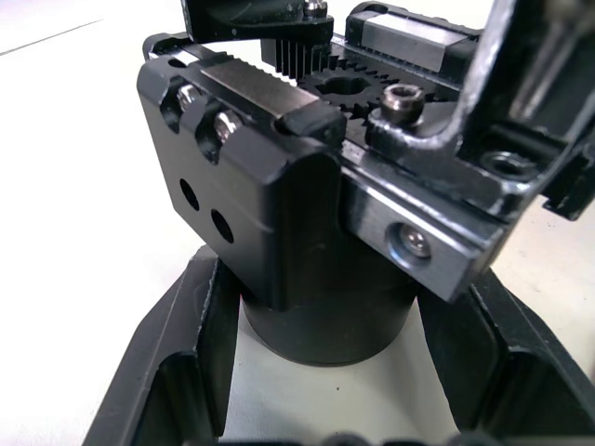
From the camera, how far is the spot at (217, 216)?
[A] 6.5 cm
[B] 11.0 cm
A

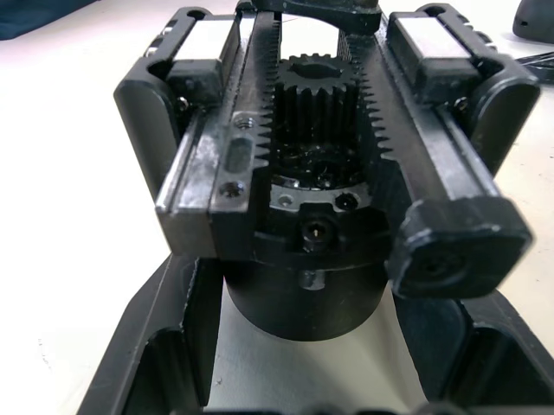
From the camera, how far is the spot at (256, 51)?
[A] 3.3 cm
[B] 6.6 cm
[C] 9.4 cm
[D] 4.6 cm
B

